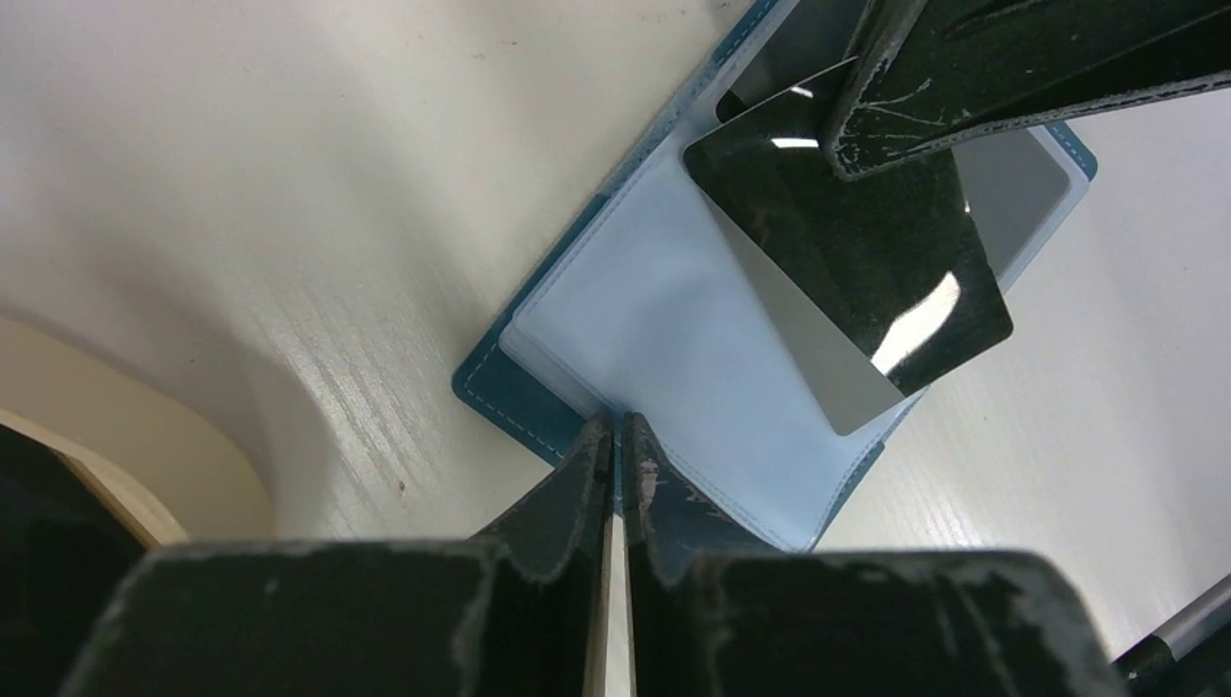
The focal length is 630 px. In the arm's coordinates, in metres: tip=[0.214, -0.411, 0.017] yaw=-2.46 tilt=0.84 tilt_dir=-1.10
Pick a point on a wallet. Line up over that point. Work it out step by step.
Wallet: at (635, 330)
Spot straight below the gripper: (610, 422)
Gap right in the picture ~ 0.005 m
Gap up in the picture ~ 0.023 m
Picture right, in the arm's axes = (cos(yaw), sin(yaw)) = (cos(-2.46), sin(-2.46)) = (-0.777, -0.630)
Picture up, in the arm's axes = (-sin(yaw), cos(yaw)) = (0.630, -0.777)
Move = gap right * picture right + gap up * picture up = 0.005 * (-0.777, -0.630) + 0.023 * (0.630, -0.777) = (0.011, -0.021) m
Goal = tip + move = (0.214, -0.411) + (0.011, -0.021) = (0.225, -0.432) m
Length of the move = sqrt(0.011**2 + (-0.021)**2) = 0.024 m
Lined up before moving (within 0.02 m)? 0.024 >= 0.02, so no
